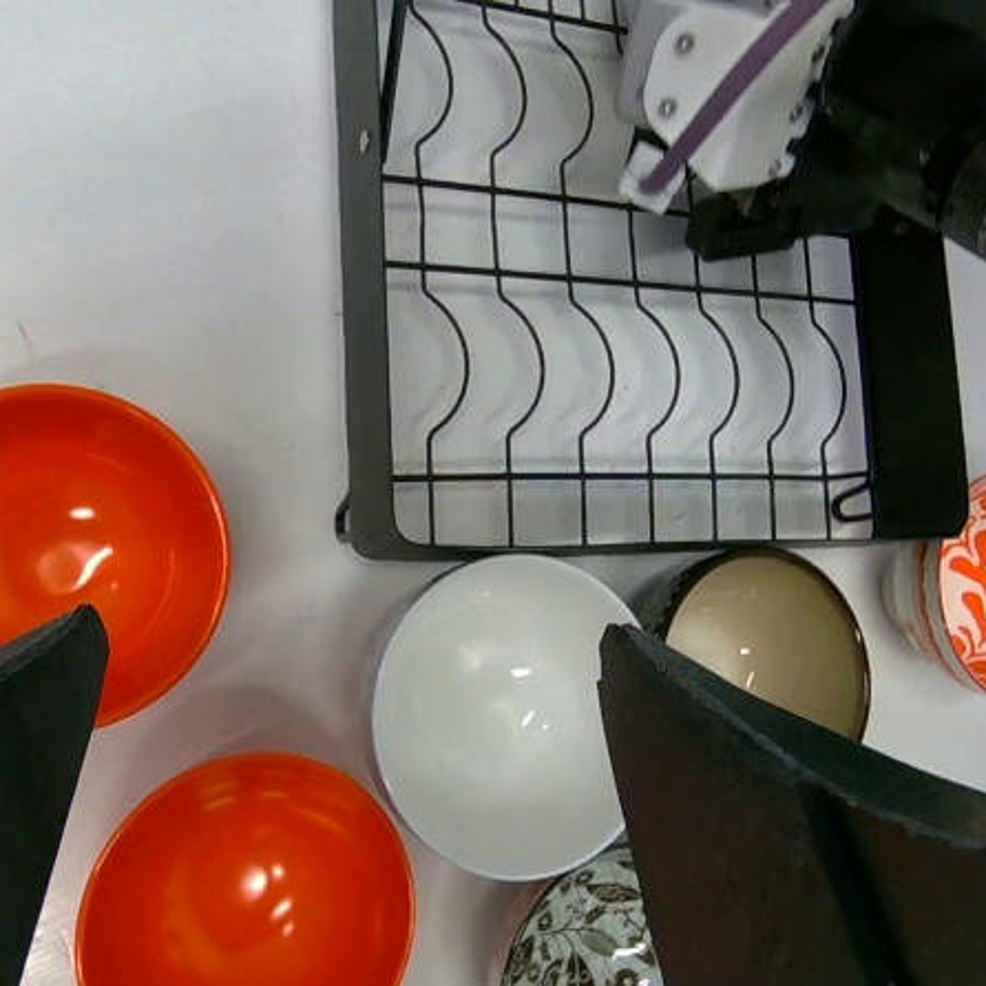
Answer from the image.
range to the grey-patterned bowl located at [580, 984] from gripper tips	301 millimetres
claw tip to the white bowl located at [487, 724] distance	243 millimetres
